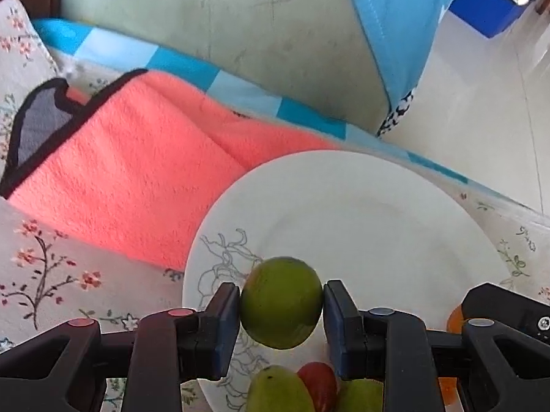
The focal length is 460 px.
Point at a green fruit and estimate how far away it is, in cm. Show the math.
Location: (282, 288)
Opposite edges: (265, 345), (297, 260)
Span in the image = sqrt((297 - 265)^2 + (345 - 260)^2) = 91 px
Physical span: about 2.8 cm
Depth = focal length * physical span / span in the image = 460 * 2.8 / 91 = 14.2 cm
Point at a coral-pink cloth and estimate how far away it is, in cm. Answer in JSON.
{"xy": [133, 183], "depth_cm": 22.5}
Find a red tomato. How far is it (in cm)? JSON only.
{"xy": [316, 376], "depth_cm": 18.7}
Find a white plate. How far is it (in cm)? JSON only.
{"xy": [367, 222], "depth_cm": 27.0}
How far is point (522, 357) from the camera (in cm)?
8.0
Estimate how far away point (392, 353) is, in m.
0.08
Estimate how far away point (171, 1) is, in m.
0.34
